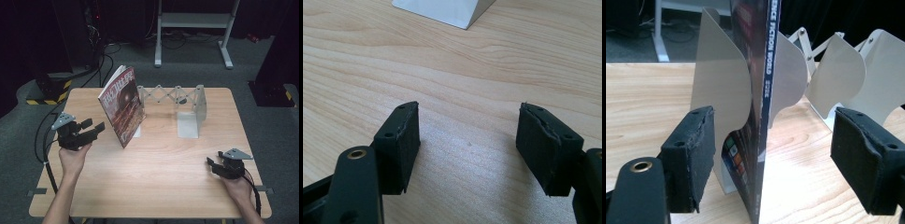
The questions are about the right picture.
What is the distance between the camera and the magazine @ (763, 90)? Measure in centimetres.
14.4cm.
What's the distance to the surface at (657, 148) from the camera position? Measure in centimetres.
30.2cm.
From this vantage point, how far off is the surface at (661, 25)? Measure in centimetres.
195.6cm.
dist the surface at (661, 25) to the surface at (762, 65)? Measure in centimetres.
211.3cm.
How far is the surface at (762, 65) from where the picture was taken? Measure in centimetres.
13.8cm.
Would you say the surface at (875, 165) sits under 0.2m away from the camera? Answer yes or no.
Yes.
